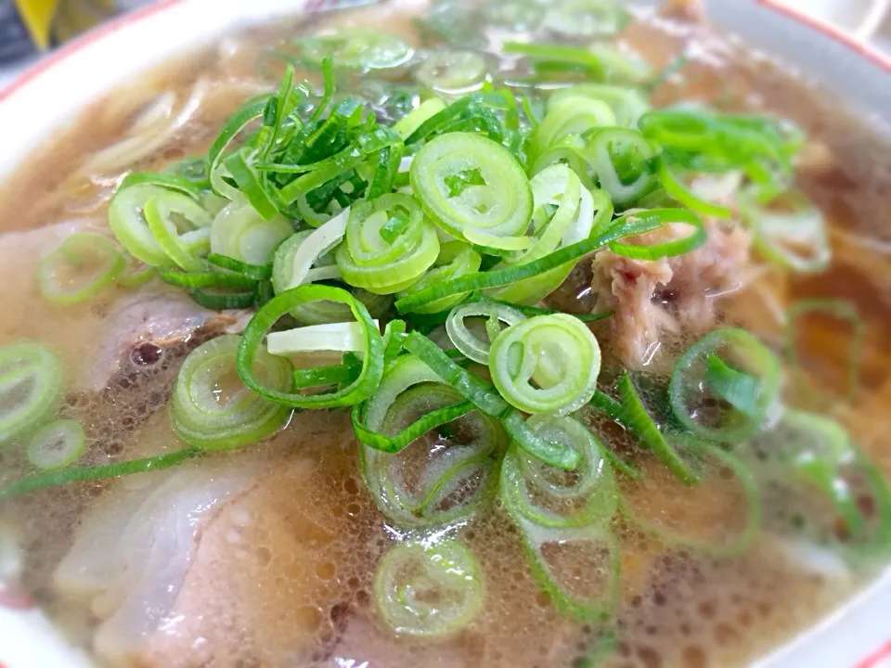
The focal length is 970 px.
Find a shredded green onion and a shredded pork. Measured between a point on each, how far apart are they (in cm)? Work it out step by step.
Shredded green onion: pixel (707, 472), depth ~ 15.4 cm
Shredded pork: pixel (669, 289), depth ~ 17.3 cm
Difference in the image plane ~ 3.0 cm
Depth difference = 17.3 - 15.4 = 1.9 cm
Total distance = sqrt(difference in the image plane**2 + depth difference**2) = sqrt(3.0**2 + 1.9**2) = 3.6 cm
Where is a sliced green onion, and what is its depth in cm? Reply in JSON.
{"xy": [532, 266], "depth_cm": 15.0}
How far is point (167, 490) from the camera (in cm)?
14.6
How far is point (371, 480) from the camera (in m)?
0.15
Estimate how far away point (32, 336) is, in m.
0.17
